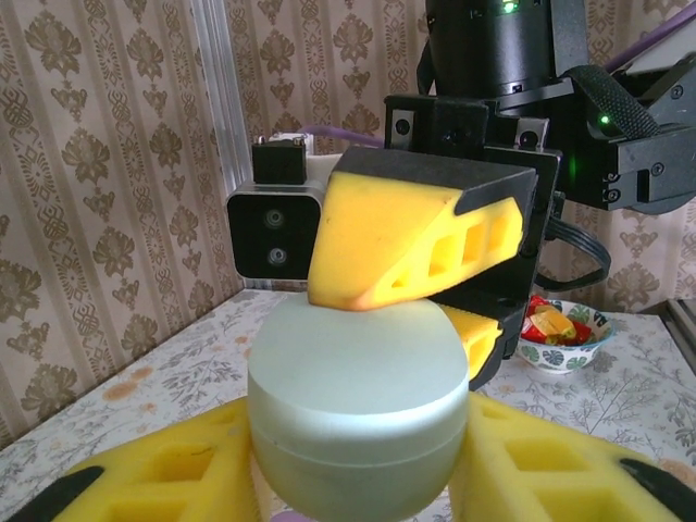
Say the depth of the pale green charging case near x=358, y=404. No need to be exact.
I'd estimate 6 centimeters.
How long would a straight line from the spot at x=465, y=152 to the pale green charging case near x=358, y=404 be? No need to be exact.
Looks like 11 centimeters.
From this vantage point, how far off is the spot at x=302, y=365? No need to be exact.
Roughly 7 centimeters.
how far between the spot at x=580, y=457 and the spot at x=346, y=61
No need to be exact.
73 centimeters or so.
depth from camera for the spot at x=249, y=209
No need to be exact.
The camera is 18 centimeters from the spot at x=249, y=209.
Depth of the spot at x=346, y=61 minus depth of the spot at x=580, y=457? No need to be exact.
It's 63 centimeters farther away.
